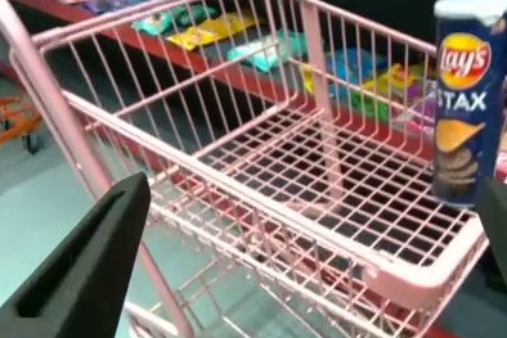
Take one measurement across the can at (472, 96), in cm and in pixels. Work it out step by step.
Actual size ≈ 6.1 cm
Opposite edges: (436, 92), (503, 101)
Size in the image = √((503 - 436)² + (101 - 92)²) = 68 px
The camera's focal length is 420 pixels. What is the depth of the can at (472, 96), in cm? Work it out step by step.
Distance = focal length × actual size / size in the image = 420 × 6.1 / 68 = 37.7 cm
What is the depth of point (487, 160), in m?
0.424
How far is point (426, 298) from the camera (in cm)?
25.0
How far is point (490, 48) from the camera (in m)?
0.358
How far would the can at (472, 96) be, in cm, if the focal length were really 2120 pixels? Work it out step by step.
Distance = focal length × actual size / size in the image = 2120 × 6.1 / 68 = 190.2 cm
